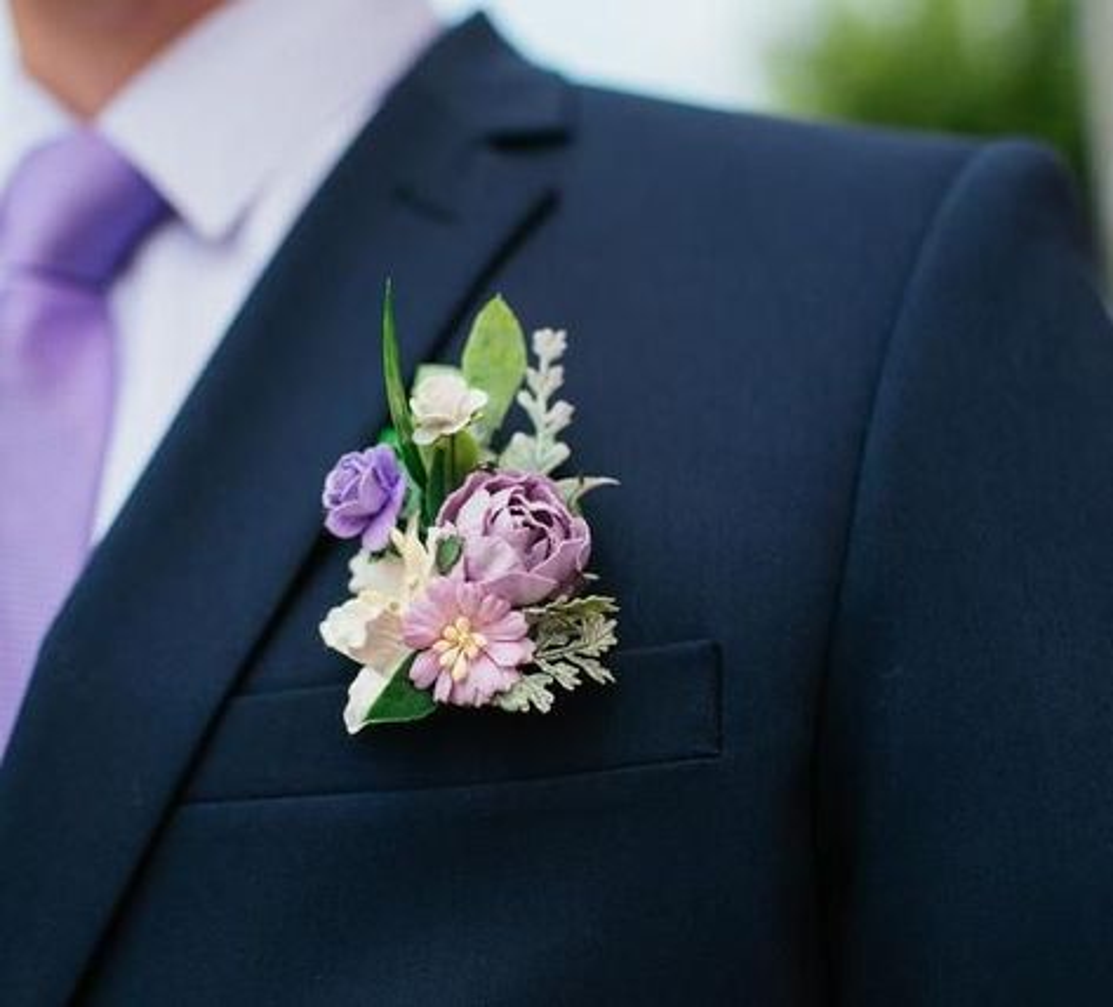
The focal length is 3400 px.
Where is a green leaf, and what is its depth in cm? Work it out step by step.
Pixel: (398, 394)
Endpoints: (387, 283), (420, 485)
Apparent size = sqrt((420 - 387)^2 + (485 - 283)^2) = 205 px
True size ≈ 4.2 cm
Depth = focal length * true size / apparent size = 3400 * 4.2 / 205 = 69.7 cm
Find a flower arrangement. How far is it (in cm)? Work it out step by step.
Pixel: (467, 537)
Endpoints: (457, 702), (490, 302)
Apparent size = sqrt((490 - 457)^2 + (702 - 302)^2) = 401 px
True size ≈ 8.1 cm
Depth = focal length * true size / apparent size = 3400 * 8.1 / 401 = 68.7 cm
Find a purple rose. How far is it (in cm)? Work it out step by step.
Pixel: (518, 537)
Endpoints: (455, 492), (580, 582)
Apparent size = sqrt((580 - 455)^2 + (582 - 492)^2) = 154 px
True size ≈ 3.1 cm
Depth = focal length * true size / apparent size = 3400 * 3.1 / 154 = 68.4 cm
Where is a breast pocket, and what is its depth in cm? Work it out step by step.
Pixel: (469, 739)
Endpoints: (196, 772), (718, 707)
Apparent size = sqrt((718 - 196)^2 + (772 - 707)^2) = 526 px
True size ≈ 10.8 cm
Depth = focal length * true size / apparent size = 3400 * 10.8 / 526 = 69.8 cm
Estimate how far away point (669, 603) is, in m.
0.71
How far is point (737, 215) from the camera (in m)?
0.78
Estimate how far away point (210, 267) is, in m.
0.79
